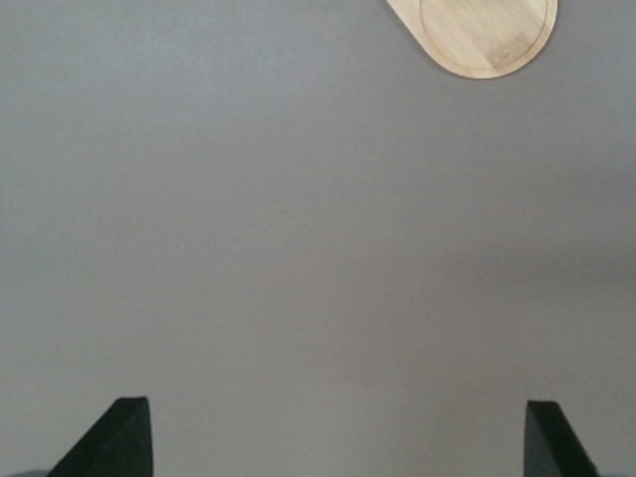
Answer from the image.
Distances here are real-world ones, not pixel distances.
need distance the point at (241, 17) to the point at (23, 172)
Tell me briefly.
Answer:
Best guess: 28.1 cm.
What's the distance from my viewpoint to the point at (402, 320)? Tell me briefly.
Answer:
Approximately 66.1 cm.
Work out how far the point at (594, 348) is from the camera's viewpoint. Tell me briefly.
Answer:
63.9 cm or so.
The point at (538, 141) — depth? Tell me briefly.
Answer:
Its depth is about 60.3 cm.
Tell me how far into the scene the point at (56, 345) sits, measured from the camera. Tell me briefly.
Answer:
It's roughly 72.2 cm from the lens.
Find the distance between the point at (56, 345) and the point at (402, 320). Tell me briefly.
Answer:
Estimated: 37.5 cm.
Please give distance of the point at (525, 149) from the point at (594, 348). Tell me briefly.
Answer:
It's about 21.9 cm.
